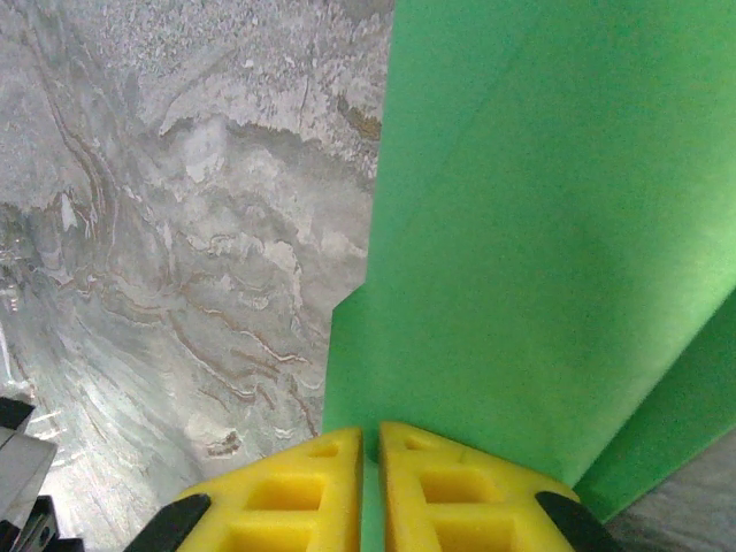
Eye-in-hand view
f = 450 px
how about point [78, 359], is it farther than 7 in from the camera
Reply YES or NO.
YES
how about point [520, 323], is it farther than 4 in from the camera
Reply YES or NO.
NO
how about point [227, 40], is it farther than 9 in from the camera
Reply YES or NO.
NO
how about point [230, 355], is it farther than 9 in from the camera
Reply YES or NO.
NO
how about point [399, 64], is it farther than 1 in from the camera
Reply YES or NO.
YES
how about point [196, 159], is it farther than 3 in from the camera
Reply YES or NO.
YES
